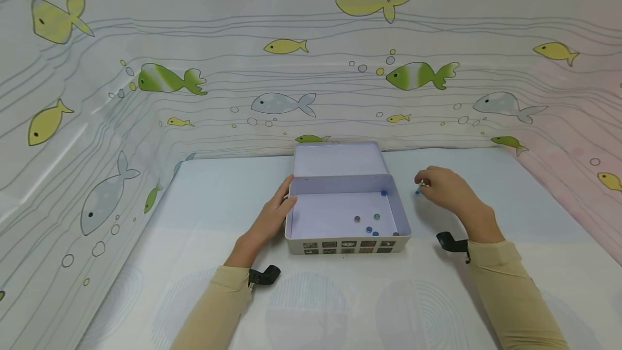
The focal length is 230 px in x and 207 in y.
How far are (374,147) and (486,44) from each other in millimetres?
346

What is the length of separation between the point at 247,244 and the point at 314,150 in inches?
13.12

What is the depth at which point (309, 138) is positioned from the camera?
2.223 ft

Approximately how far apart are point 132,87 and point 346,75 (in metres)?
0.46

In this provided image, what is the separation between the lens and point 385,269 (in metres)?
0.46

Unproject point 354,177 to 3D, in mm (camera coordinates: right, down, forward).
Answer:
(98, 8, 582)

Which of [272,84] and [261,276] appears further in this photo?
[272,84]

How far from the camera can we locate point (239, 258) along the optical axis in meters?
0.41

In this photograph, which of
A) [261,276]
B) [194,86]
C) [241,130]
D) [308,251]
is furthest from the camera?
[241,130]

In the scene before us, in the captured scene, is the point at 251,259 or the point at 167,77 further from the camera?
the point at 167,77

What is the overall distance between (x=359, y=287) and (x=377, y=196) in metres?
0.24

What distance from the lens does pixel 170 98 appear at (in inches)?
21.52

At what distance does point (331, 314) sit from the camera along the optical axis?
0.40 m

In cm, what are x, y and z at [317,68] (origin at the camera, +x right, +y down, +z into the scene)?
(0.5, -27.2, 52.3)

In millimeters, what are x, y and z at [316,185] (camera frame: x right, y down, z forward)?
(3, 29, 575)

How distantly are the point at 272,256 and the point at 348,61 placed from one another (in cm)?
50.4

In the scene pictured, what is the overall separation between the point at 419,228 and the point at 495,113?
0.43 m

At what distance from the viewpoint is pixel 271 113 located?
0.60 meters

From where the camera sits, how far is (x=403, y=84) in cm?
55.2

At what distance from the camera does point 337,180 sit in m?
0.58

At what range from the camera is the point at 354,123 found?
63.8 centimetres

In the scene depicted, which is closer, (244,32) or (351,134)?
(244,32)

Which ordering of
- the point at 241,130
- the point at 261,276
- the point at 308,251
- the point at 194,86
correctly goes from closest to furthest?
the point at 261,276 → the point at 308,251 → the point at 194,86 → the point at 241,130
